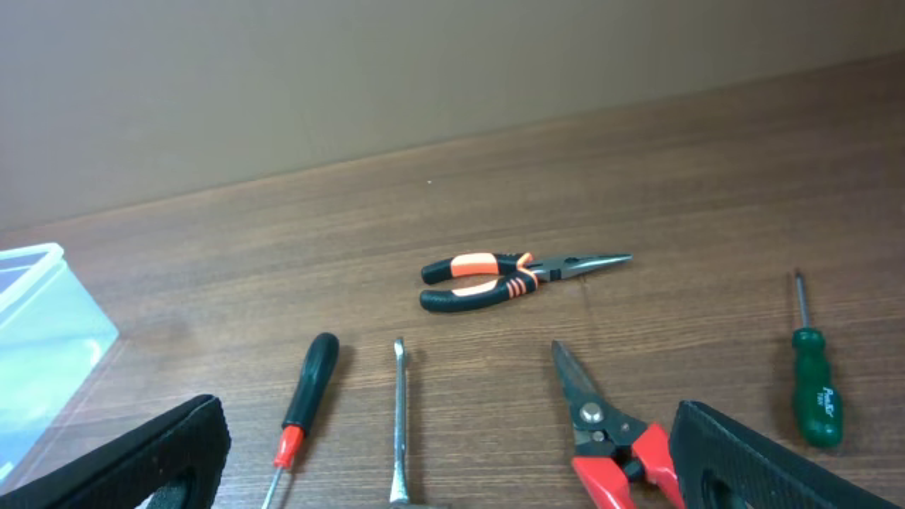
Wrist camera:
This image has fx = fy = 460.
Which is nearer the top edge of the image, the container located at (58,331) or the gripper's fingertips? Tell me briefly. The container located at (58,331) is closer to the top edge than the gripper's fingertips.
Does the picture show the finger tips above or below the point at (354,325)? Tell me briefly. In the picture, the finger tips are below the point at (354,325).
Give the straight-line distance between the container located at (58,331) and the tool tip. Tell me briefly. 40.6cm from the fingertips.
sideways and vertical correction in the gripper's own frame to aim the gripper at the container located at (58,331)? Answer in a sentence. Move 30.9cm left and 13.4cm down.
